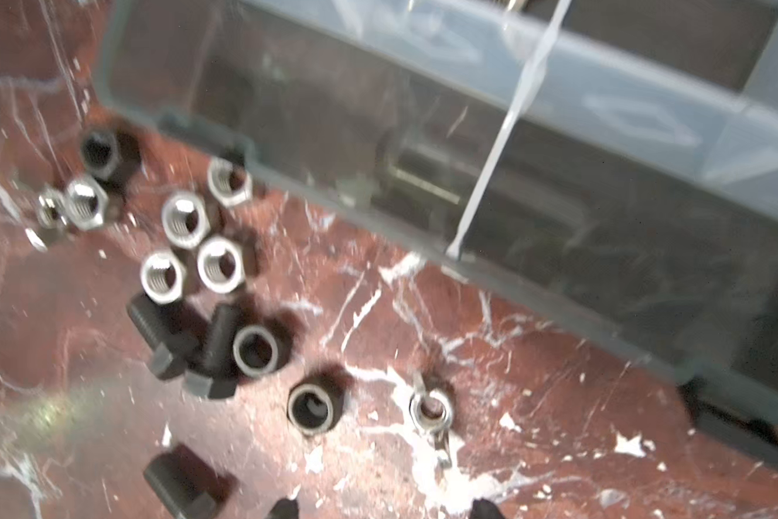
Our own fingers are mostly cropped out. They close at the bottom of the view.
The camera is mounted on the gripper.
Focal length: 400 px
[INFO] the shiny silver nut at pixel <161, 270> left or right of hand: left
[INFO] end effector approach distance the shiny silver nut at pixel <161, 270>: 12cm
